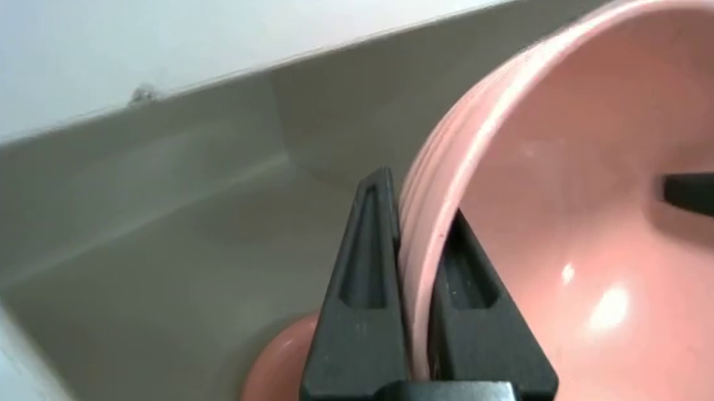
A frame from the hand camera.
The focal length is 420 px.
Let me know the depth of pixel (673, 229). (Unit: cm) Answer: 15.6 centimeters
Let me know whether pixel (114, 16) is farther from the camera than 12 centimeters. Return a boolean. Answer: False
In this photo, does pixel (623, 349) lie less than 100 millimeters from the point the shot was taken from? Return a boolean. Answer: False
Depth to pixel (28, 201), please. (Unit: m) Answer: 0.492 meters
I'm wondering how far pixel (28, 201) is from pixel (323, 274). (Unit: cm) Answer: 34.5 centimeters
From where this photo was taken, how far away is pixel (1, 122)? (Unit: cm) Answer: 8.5 centimeters
